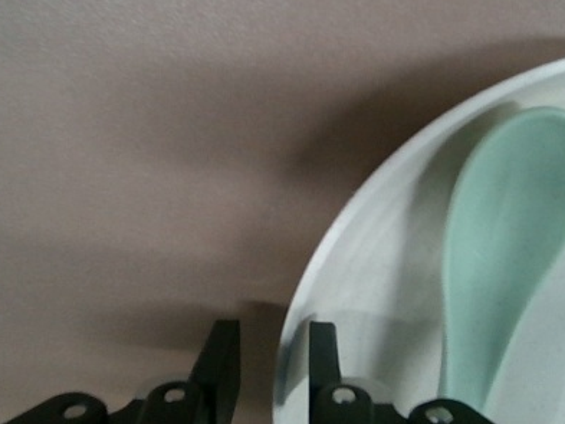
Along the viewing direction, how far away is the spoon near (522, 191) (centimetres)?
15.2cm.
